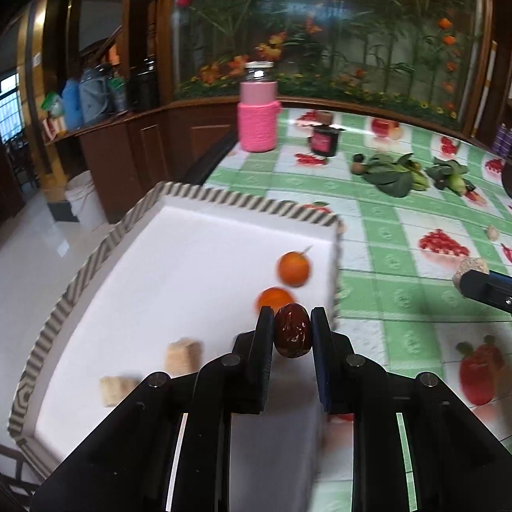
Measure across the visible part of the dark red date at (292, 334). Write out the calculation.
Physical span ≈ 2.7 cm
Edges: (292, 303), (292, 358)
Apparent span = 358 − 303 = 55 px
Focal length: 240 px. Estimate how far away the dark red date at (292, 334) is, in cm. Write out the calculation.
Depth = focal length × physical span / apparent span = 240 × 2.7 / 55 = 11.8 cm
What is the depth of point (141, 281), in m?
0.20
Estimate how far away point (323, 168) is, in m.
0.42
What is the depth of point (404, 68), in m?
0.95
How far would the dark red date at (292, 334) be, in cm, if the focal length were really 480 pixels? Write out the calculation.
Depth = focal length × physical span / apparent span = 480 × 2.7 / 55 = 23.6 cm
